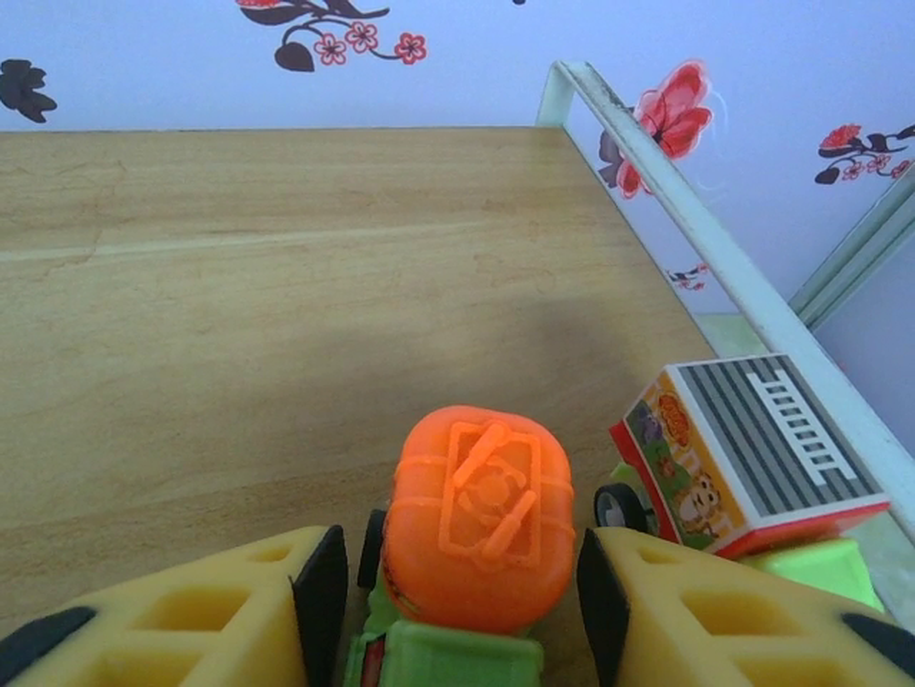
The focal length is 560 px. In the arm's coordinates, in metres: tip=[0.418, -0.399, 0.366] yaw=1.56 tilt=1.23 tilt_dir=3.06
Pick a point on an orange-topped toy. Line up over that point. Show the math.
Orange-topped toy: pixel (479, 517)
Where the gripper would land: (464, 518)
Error right in the image ≈ -0.003 m
Error up in the image ≈ -0.010 m
Image right, in the arm's axes = (cos(yaw), sin(yaw)) = (cos(1.56), sin(1.56)) = (0.011, 1.000)
Image up, in the arm's axes = (-sin(yaw), cos(yaw)) = (-1.000, 0.011)
Move = error right × image right + error up × image up = -0.003 × (0.011, 1.000) + (-0.010) × (-1.000, 0.011) = (0.010, -0.003) m
Target = tip + move = (0.418, -0.399) + (0.010, -0.003) = (0.428, -0.402) m
Length of the move = √(0.010² + (-0.003)²) = 0.010 m
Already lined up (within 0.02 m)? 0.010 < 0.02, so yes
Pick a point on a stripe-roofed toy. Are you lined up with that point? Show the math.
Stripe-roofed toy: pixel (744, 451)
Where the gripper would land: (464, 518)
Error right in the image ≈ 0.038 m
Error up in the image ≈ 0.003 m
Image right, in the arm's axes = (cos(yaw), sin(yaw)) = (cos(1.56), sin(1.56)) = (0.011, 1.000)
Image up, in the arm's axes = (-sin(yaw), cos(yaw)) = (-1.000, 0.011)
Move = error right × image right + error up × image up = 0.038 × (0.011, 1.000) + 0.003 × (-1.000, 0.011) = (-0.003, 0.038) m
Target = tip + move = (0.418, -0.399) + (-0.003, 0.038) = (0.415, -0.361) m
Length of the move = √((-0.003)² + 0.038²) = 0.038 m
Lined up (within 0.02 m)? 0.038 ≥ 0.02, so no
